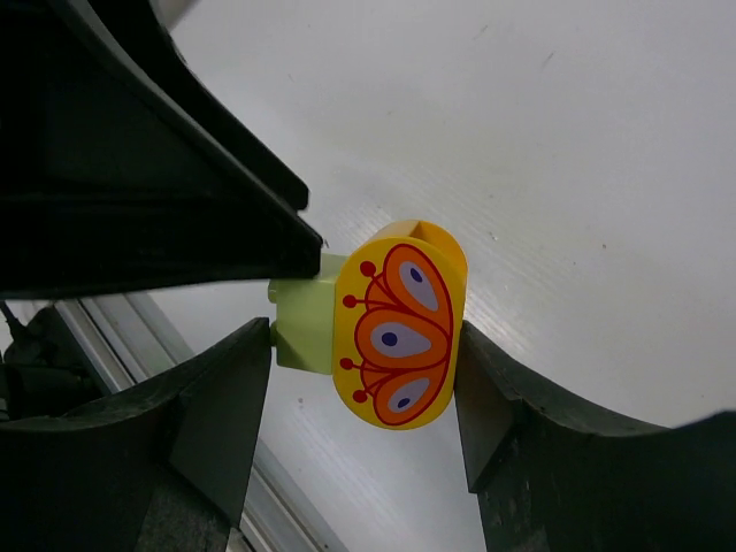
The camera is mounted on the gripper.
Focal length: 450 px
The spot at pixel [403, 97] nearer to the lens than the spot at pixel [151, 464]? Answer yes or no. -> No.
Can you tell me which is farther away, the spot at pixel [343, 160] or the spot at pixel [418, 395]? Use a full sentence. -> In this photo, of the spot at pixel [343, 160] and the spot at pixel [418, 395], the more distant one is the spot at pixel [343, 160].
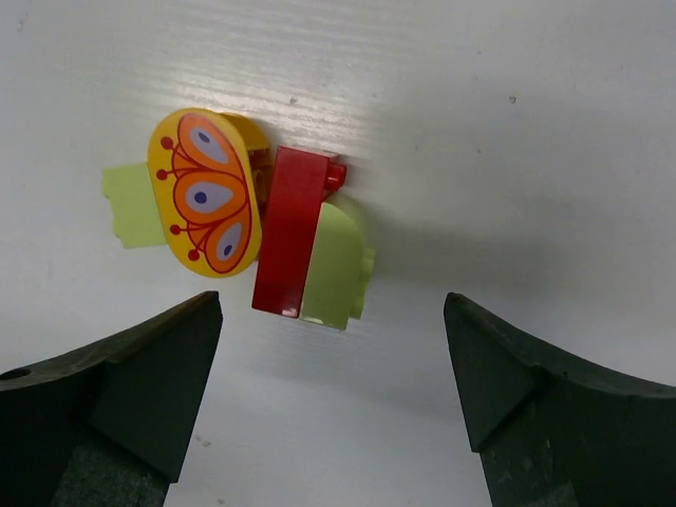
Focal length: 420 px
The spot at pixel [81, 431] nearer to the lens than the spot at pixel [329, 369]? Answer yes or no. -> Yes.
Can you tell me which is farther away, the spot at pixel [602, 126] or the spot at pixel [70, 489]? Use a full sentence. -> In this photo, of the spot at pixel [602, 126] and the spot at pixel [70, 489], the more distant one is the spot at pixel [602, 126].
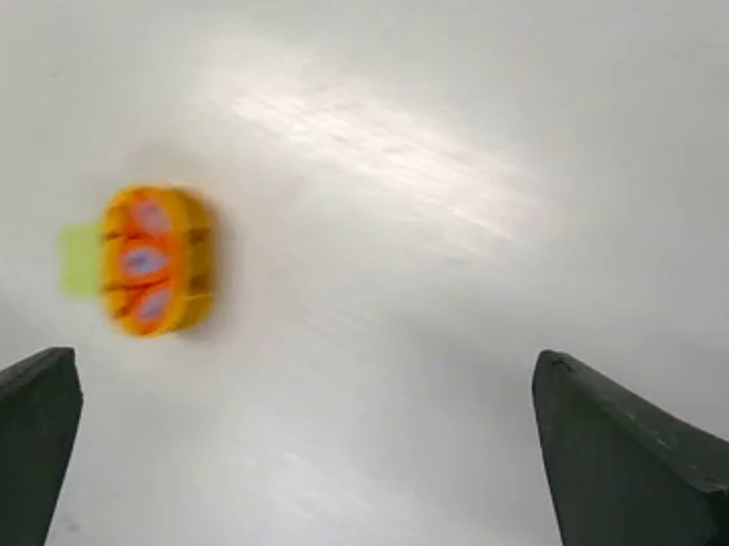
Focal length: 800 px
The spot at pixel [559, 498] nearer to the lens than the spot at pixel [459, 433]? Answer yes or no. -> Yes.
